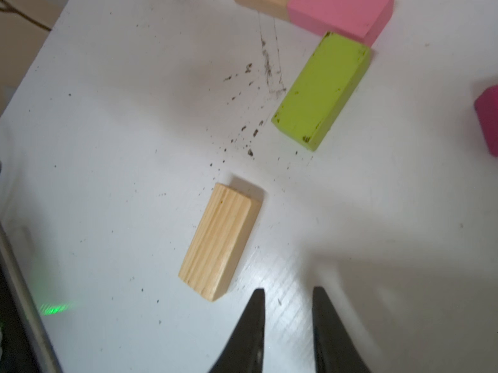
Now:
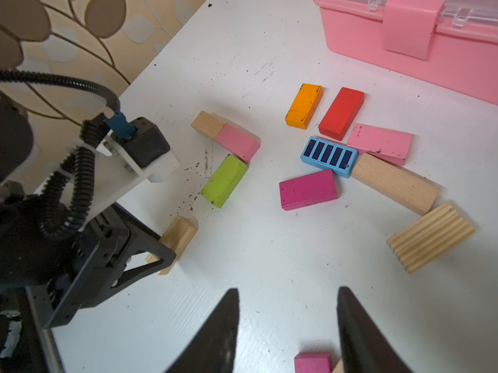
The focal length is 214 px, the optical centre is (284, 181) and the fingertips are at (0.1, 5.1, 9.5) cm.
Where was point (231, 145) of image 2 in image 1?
[329, 15]
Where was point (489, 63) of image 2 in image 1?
out of view
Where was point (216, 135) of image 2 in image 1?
out of view
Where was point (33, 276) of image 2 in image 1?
out of view
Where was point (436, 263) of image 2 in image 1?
out of view
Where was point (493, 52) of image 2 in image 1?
out of view
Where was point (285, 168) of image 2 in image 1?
[473, 55]
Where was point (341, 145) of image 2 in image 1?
out of view
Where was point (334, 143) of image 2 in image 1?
out of view
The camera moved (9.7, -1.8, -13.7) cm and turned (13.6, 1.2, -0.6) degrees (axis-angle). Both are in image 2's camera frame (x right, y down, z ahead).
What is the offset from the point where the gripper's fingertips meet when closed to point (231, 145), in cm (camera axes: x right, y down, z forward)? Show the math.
Same point in image 1: (329, 15)
Lens distortion: small
With the camera's turn undone = (329, 15) rotated by (-13.6, -1.2, 0.6) degrees = (320, 86)
Shift in x = 320 - 231 = 89 px
Pixels from centre = 320 - 284 = 36 px
Depth = (focal length × move right - pixels from centre × move ahead) / shift = (214 × 9.7 - 36 × (-13.7)) / 89 = (2075.8 - (-493.2)) / 89 = 2569 / 89 = 28.9 cm
Right of the camera ≈ -7.2 cm
Down from the camera ≈ -4.5 cm
From the fingertips = (right, down, depth) - fingertips = (-7.2, -4.5, 28.9) - (0.1, 5.1, 9.5) = (-7.3, -9.6, 19.4) cm
Is that point where the fingertips would close? no
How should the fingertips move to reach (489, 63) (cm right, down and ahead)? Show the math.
Same point in image 1: out of view, so can't triangulate
Depth ≈ 19.4 cm
Right of the camera ≈ 18.7 cm
Down from the camera ≈ -10.0 cm
From the fingertips = (right, down, depth) - fingertips = (18.7, -10.0, 19.4) - (0.1, 5.1, 9.5) = (18.6, -15.1, 9.9) cm
Is that point where the fingertips would close? no
